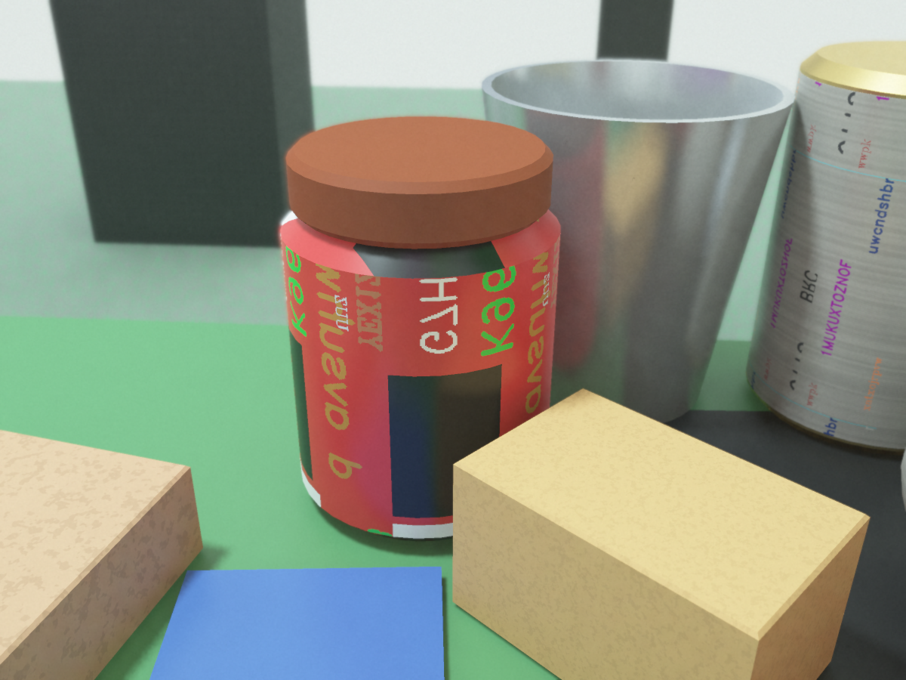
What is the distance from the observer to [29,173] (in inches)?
124.77

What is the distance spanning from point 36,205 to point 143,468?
2966mm

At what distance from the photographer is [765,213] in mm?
2815

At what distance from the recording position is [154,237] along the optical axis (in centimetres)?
253.3

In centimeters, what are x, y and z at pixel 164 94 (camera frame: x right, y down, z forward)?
(-76.2, -64.7, 234.5)

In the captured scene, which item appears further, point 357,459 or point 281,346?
point 281,346

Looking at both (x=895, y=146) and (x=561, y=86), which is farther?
(x=561, y=86)

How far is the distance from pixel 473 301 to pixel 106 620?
10.6 cm

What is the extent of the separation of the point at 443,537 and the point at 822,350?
0.125 metres

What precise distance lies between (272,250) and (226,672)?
7.845 feet

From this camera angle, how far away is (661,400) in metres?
0.277

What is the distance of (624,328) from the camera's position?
25.9 centimetres

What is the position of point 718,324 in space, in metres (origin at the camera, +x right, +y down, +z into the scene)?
(0.082, -0.005, 0.275)

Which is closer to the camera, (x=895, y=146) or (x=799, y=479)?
(x=895, y=146)

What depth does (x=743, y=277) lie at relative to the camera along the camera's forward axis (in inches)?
92.63

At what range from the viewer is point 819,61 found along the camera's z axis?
24.8cm

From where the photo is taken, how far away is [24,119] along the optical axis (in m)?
3.898
